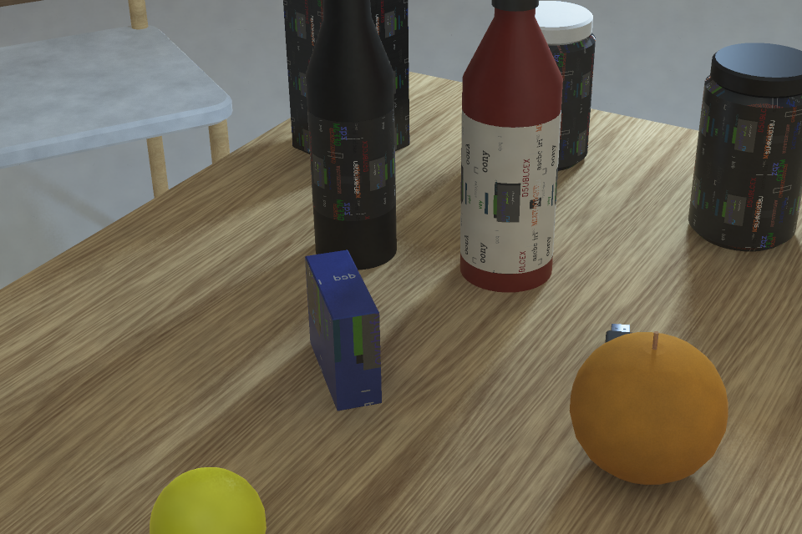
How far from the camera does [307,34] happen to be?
0.972 meters

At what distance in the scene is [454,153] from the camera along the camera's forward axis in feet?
3.379

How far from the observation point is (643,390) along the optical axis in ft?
2.014

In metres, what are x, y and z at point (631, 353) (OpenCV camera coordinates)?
(0.121, 0.045, 0.631)

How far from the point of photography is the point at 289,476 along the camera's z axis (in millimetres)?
666

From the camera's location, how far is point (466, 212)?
0.820 m

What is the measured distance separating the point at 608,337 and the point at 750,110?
192 millimetres

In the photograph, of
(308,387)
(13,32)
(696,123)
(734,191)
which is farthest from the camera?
(13,32)

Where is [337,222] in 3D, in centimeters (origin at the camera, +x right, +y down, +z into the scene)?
(-4.5, -3.1, 84.3)

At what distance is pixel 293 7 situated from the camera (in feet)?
3.187

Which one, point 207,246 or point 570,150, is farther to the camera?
point 570,150

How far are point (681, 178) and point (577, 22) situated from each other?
15.6cm

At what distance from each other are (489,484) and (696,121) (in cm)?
229.5

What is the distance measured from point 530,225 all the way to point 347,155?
0.132m

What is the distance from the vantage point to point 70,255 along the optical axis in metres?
0.884

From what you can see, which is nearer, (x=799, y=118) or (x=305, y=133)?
(x=799, y=118)

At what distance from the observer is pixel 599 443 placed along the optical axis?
628 mm
